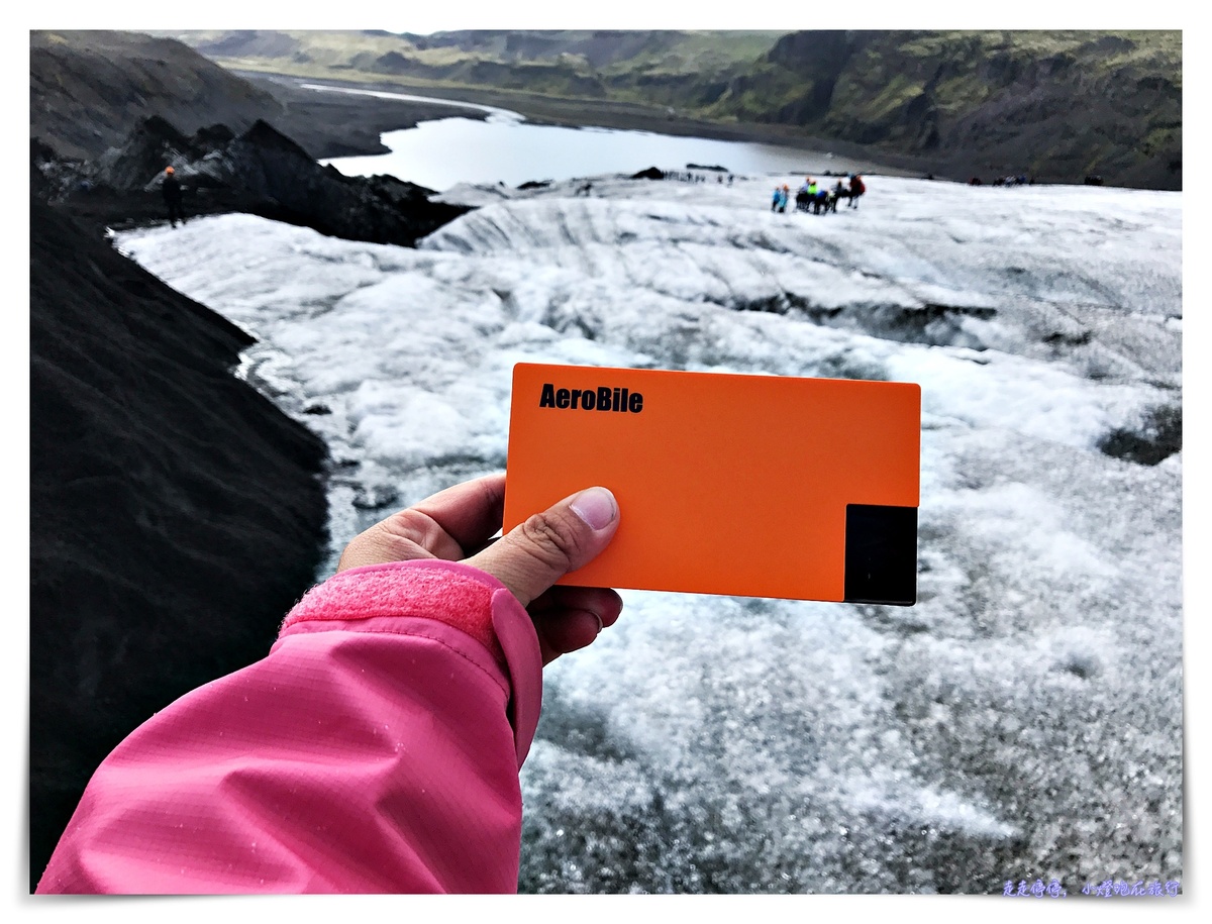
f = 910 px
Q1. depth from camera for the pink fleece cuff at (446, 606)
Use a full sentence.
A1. The range from the camera to the pink fleece cuff at (446, 606) is 29.6cm.

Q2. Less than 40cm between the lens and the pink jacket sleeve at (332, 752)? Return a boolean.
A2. true

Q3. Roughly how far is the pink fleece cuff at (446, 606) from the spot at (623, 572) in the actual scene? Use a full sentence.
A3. Between the pink fleece cuff at (446, 606) and the spot at (623, 572), the distance is 7.4cm.

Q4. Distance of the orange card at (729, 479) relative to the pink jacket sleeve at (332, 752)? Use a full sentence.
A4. The estimated distance from the orange card at (729, 479) to the pink jacket sleeve at (332, 752) is 16.8cm.

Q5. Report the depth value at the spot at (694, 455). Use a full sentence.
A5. The estimated depth of the spot at (694, 455) from the camera is 34.5cm.

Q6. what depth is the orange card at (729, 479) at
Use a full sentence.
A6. The z-distance from the camera to the orange card at (729, 479) is 34.6cm.

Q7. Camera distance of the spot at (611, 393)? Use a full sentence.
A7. Along the camera's viewing axis, the spot at (611, 393) is 34.6cm out.

